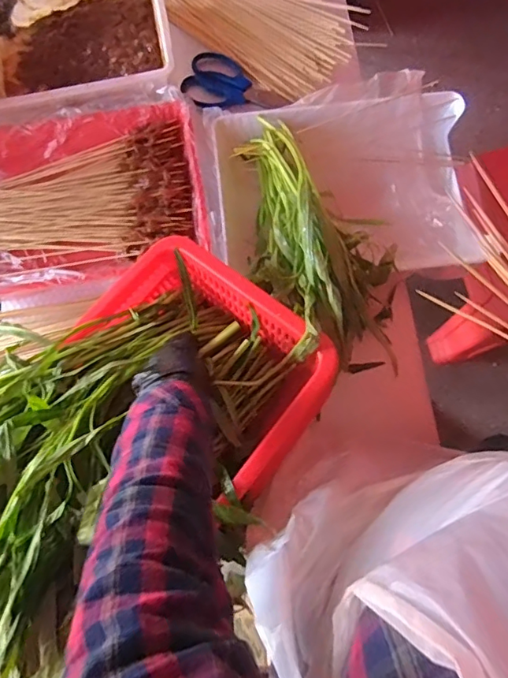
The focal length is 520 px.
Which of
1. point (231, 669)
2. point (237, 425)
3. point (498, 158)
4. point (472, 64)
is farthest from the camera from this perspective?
point (472, 64)

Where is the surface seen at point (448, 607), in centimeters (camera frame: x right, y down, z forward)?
(6.4, 8.6, 18.4)

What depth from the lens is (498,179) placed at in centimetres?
106.2

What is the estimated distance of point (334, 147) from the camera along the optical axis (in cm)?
75.5

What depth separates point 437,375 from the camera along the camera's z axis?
50.66 inches

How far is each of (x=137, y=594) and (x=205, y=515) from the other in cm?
9.5

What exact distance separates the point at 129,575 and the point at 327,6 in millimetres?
892

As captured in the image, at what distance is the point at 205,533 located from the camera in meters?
0.369

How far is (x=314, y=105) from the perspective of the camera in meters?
0.744

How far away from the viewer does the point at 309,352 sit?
0.566 meters

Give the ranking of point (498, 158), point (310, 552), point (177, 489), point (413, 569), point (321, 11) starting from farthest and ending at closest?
1. point (498, 158)
2. point (321, 11)
3. point (310, 552)
4. point (177, 489)
5. point (413, 569)

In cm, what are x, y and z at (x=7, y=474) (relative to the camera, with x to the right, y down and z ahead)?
(-24.2, 13.0, 52.3)

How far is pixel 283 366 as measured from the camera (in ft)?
2.039

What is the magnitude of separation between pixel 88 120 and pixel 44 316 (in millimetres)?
300

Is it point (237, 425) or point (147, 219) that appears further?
point (147, 219)

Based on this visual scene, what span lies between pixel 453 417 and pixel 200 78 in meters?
0.961

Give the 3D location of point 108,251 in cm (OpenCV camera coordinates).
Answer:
(-21.1, -12.7, 73.4)

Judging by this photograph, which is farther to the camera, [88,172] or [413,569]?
[88,172]

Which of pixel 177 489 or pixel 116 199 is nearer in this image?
pixel 177 489

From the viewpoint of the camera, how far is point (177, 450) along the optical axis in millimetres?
397

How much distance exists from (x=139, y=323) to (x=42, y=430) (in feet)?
0.516

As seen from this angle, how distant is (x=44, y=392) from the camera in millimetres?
573

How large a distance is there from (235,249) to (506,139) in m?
0.977
